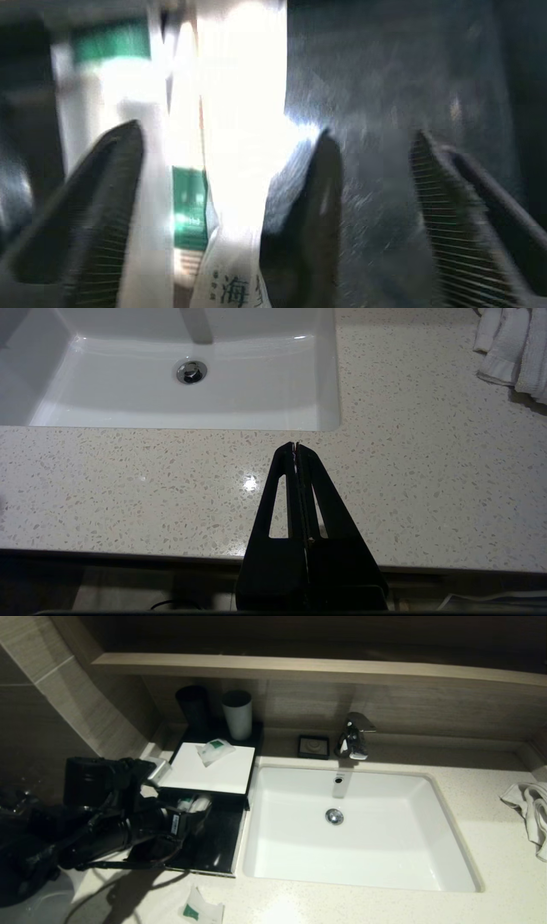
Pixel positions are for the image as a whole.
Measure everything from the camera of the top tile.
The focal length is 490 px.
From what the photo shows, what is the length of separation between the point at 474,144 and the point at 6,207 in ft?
0.59

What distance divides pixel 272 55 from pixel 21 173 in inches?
4.02

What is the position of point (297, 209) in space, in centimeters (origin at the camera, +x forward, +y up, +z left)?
(19.0, -2.2, -0.9)

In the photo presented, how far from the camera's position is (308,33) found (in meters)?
0.19

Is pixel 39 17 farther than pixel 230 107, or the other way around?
pixel 230 107

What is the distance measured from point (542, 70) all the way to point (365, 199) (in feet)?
0.25

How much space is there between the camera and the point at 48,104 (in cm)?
17.6

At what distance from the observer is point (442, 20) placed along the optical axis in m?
0.20

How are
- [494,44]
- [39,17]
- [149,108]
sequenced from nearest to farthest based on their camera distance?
[39,17]
[149,108]
[494,44]

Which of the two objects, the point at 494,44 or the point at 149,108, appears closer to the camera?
the point at 149,108

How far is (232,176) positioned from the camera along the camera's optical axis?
177mm

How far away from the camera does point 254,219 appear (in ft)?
0.57

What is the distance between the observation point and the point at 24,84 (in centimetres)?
17.4

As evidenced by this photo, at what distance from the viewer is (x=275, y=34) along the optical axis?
0.18 meters

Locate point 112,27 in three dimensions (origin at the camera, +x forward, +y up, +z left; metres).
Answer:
(0.168, 0.044, 0.056)

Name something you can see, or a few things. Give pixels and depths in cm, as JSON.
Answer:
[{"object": "box floor", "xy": [397, 114], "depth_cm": 19.6}]

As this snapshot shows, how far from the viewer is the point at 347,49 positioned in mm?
194

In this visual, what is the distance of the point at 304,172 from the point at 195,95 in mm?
50
